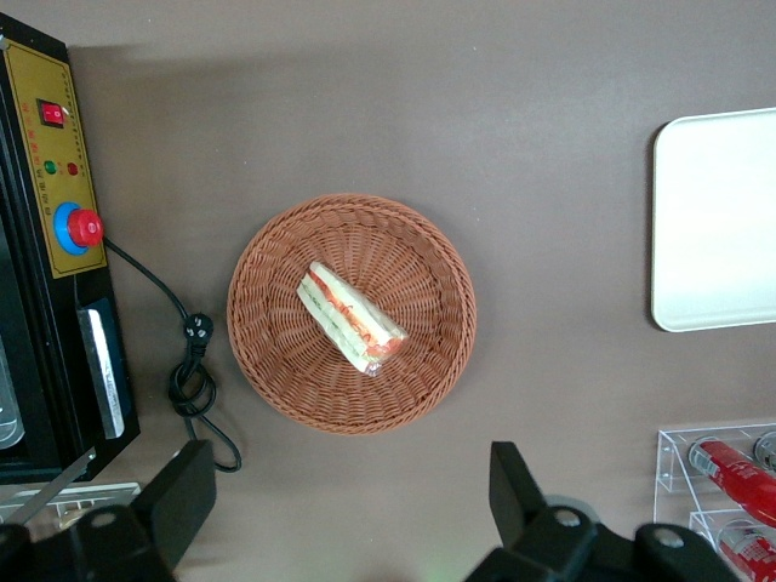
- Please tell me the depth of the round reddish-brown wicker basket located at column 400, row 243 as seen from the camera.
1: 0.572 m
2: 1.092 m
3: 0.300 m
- 1
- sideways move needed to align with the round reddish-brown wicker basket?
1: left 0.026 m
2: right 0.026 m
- 2
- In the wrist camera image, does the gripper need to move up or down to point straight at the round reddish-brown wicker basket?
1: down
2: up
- 2
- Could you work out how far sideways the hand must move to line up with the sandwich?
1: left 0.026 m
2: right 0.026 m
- 1
